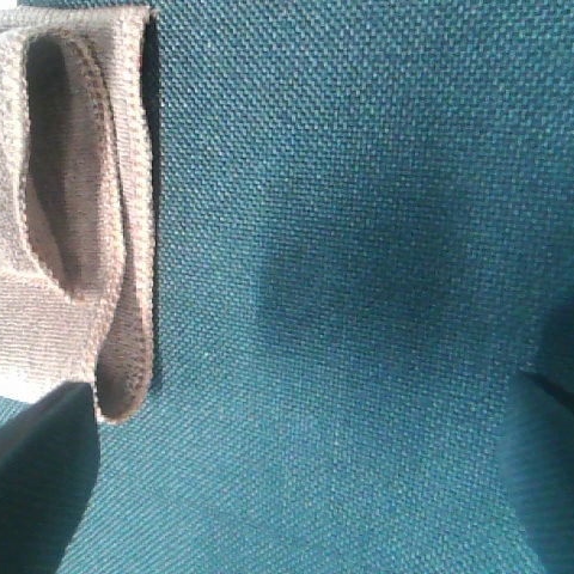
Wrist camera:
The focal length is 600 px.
Q1. up or down, gripper frame, gripper line to the towel located at column 34, row 226, how far
Give it in centimeters.
A1. up: 2.8

Q2. State the lateral offset of the towel located at column 34, row 226 with respect to the gripper tips. Give it in centimeters.
A2. left: 6.4

Q3. Tell me whether the jaws would still fall short of the towel located at column 34, row 226 once pushed 3 centimetres along their axis. Reply YES or NO.
A3. YES

